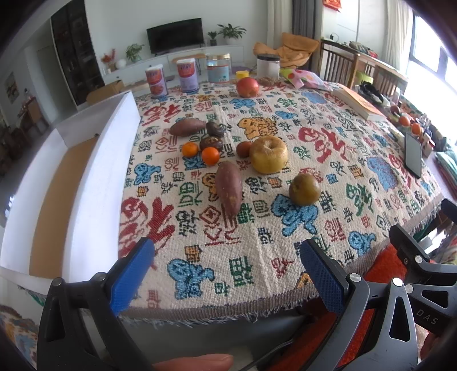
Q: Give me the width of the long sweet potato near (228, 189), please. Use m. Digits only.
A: 0.037
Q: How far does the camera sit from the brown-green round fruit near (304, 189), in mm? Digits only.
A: 228
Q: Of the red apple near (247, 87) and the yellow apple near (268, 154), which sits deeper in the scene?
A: red apple
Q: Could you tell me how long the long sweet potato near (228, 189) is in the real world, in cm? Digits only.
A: 8.4
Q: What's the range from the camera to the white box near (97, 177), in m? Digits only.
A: 0.207
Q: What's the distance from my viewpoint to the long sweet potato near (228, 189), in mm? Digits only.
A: 245
